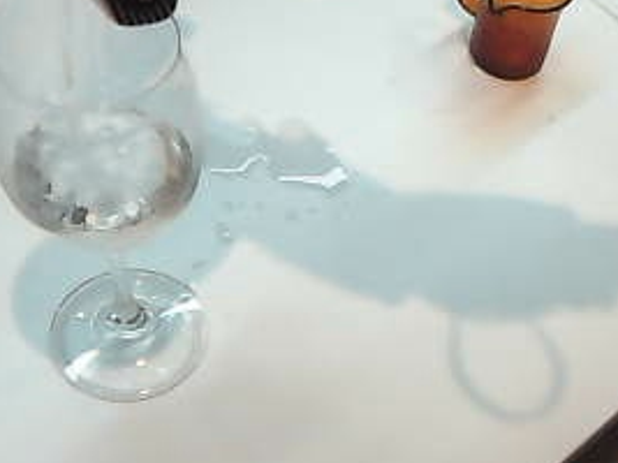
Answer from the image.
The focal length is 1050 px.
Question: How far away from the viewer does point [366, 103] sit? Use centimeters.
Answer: Approximately 64.3 centimeters.

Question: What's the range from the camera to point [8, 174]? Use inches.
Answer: Approximately 15.4 inches.

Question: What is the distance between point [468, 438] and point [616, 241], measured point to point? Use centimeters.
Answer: Approximately 15.8 centimeters.

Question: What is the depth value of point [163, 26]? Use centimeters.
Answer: Approximately 39.2 centimeters.

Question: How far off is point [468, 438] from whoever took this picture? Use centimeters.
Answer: Approximately 51.7 centimeters.

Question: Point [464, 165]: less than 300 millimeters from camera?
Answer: No.

